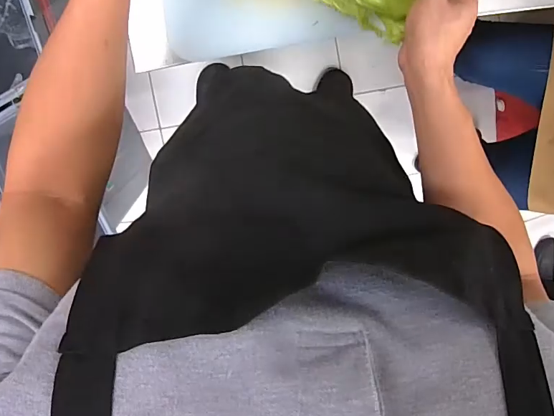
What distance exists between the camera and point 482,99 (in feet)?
4.677

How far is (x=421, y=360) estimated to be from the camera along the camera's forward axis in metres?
0.189

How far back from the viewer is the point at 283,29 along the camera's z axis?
476 mm

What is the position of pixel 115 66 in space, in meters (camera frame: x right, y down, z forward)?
(-0.130, -0.109, 0.322)

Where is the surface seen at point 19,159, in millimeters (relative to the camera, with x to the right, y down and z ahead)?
(-191, -28, 287)

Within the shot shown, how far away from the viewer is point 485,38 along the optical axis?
0.713 meters

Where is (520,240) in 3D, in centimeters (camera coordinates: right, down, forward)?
(22.8, 4.1, 37.2)

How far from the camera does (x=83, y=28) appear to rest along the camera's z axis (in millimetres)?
296

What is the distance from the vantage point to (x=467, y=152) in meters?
0.374

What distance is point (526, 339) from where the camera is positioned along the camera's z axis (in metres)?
0.197

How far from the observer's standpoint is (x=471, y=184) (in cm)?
37.0

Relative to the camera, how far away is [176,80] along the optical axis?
1.328m
